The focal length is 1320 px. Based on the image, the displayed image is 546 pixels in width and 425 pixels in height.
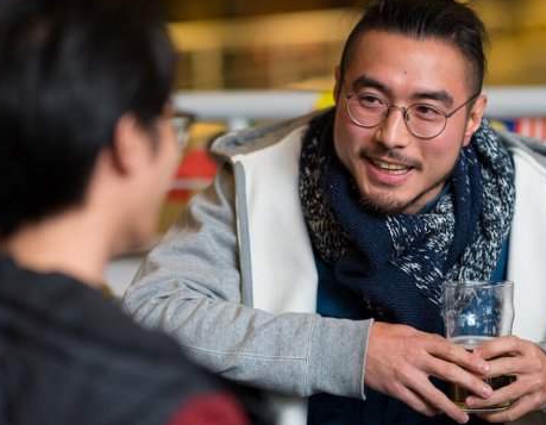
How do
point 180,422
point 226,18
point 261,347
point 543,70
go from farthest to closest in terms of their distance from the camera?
point 226,18 → point 543,70 → point 261,347 → point 180,422

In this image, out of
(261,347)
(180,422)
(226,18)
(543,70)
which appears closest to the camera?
(180,422)

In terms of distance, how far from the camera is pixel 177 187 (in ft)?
10.2

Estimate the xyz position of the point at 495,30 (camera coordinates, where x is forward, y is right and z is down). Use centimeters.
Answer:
(1133, 191, -156)

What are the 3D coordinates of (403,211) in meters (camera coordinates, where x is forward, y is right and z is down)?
(1.94, 0.19, 0.00)

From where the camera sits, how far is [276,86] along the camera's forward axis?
10.6m

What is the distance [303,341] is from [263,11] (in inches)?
485

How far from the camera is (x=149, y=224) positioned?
1.04 m

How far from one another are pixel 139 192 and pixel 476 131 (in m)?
1.10

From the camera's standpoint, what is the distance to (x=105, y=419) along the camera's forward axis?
0.86 m

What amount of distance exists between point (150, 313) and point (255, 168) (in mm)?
296

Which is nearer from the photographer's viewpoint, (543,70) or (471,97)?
(471,97)

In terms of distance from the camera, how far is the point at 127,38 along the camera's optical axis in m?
0.95

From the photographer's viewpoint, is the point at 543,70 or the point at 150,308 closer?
the point at 150,308

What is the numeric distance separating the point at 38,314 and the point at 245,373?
2.92 feet

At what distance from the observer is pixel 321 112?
213 centimetres

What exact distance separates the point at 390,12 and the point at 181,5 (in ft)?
39.1

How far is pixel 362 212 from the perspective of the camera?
191 centimetres

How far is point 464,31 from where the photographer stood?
1.95 metres

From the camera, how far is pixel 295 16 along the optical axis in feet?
44.1

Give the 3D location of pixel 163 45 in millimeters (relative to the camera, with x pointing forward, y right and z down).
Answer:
(976, -81, -123)

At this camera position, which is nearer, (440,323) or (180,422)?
(180,422)

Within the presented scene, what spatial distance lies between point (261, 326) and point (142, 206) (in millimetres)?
782
